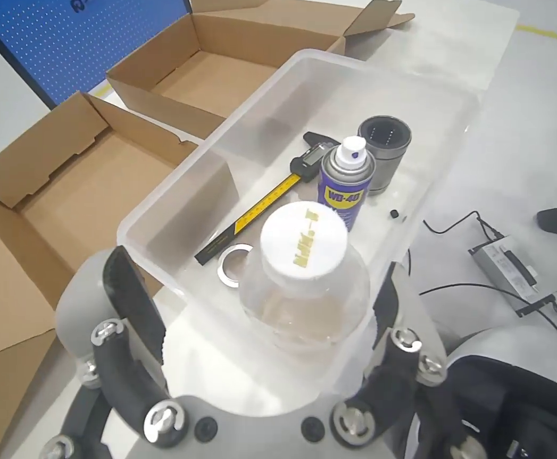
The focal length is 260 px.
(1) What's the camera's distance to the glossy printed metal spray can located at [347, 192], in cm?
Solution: 22.3
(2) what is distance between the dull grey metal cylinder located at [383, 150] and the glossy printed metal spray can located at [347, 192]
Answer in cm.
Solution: 7.1
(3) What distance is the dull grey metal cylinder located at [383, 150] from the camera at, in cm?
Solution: 25.7
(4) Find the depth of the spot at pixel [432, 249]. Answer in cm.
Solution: 105.1
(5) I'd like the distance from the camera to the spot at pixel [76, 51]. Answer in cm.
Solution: 174.6
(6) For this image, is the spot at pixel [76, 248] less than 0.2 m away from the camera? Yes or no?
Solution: no
